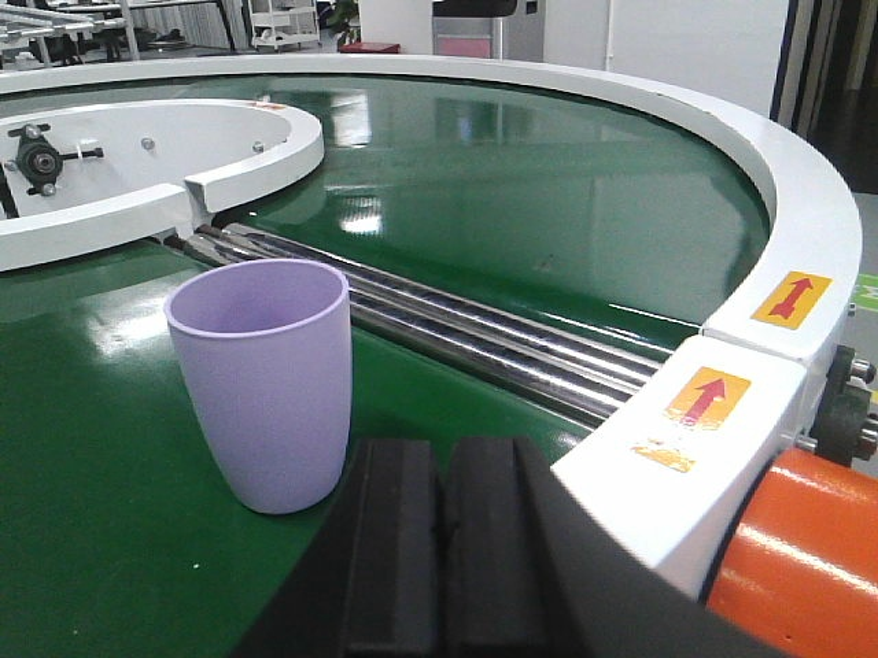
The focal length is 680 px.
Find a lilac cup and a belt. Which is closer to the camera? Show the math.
Lilac cup: at (262, 385), depth ≈ 27.0 cm
Belt: at (82, 521), depth ≈ 31.6 cm
Depths: 27.0 < 31.6
Closer to the camera: lilac cup
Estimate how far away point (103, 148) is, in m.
1.065
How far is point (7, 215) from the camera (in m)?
1.010
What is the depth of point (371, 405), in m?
0.392
